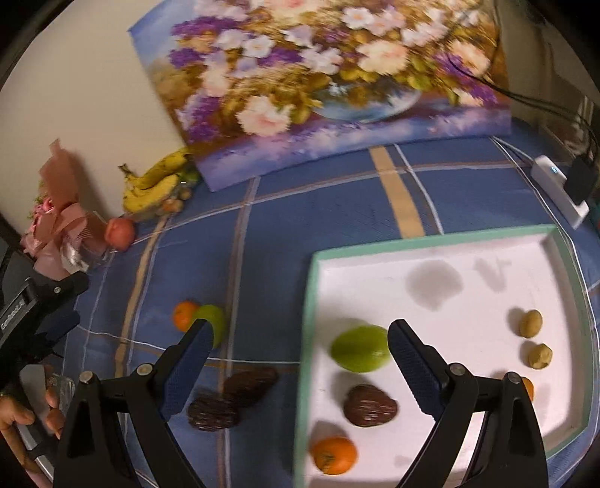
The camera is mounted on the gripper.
> Please tell me the depth of the green fruit at (360, 348) as seen from the camera. Measure in centimeters.
15.3
> Depth-wise, which is further back, the dark brown fruit at (371, 405) or point (336, 173)?
point (336, 173)
> What is the distance between the camera and point (408, 104)? Measure in centimeters.
25.6
> What depth would a depth sensor at the camera report for point (452, 271)? Measure in centimeters.
18.5
> Depth reading at point (250, 206)? Measure in centimeters.
33.1
> What distance separates point (141, 343) from the camera? Measure in centimeters.
26.8
